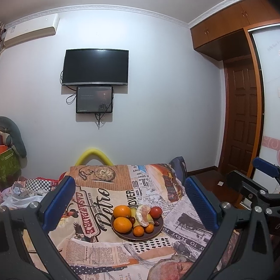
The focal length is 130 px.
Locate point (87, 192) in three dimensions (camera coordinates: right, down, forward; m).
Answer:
(-0.260, 0.260, 0.584)

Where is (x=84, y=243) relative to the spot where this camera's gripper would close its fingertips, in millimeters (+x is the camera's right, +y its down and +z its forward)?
(-161, 300, 171)

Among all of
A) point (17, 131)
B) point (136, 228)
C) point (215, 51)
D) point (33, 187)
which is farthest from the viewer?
point (215, 51)

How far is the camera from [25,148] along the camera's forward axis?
1.17 m

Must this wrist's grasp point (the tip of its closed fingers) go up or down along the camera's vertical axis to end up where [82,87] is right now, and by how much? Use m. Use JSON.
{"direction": "up", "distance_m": 0.591}

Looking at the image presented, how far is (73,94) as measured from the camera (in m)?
1.27

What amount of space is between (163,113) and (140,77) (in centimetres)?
54.5

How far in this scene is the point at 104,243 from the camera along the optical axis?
317 mm

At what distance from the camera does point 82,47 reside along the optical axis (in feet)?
3.84

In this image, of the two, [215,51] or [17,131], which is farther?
[215,51]

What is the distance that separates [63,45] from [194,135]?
2.19 metres

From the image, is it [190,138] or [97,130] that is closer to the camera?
[97,130]

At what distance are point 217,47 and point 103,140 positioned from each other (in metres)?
2.10

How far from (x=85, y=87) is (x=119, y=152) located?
0.85m

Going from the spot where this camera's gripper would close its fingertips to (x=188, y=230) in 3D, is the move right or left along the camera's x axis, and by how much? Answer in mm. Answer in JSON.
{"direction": "right", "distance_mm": 199}

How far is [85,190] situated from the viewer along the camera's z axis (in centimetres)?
59.2

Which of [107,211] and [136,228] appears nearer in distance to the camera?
[136,228]

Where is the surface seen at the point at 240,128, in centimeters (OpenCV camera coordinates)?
(161.5, -18.1, 166.4)

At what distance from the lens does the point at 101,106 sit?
132.9cm

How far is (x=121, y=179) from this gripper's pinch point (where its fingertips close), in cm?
65.4

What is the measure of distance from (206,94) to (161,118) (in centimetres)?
94.3

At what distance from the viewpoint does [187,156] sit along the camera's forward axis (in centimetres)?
195.0

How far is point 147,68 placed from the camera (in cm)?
147.7

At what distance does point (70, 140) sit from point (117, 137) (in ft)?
1.83

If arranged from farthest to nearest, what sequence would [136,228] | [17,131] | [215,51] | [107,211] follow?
[215,51] → [17,131] → [107,211] → [136,228]

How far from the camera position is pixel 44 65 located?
1062 mm

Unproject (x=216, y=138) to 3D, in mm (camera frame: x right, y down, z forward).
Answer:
(1389, -30, 2111)
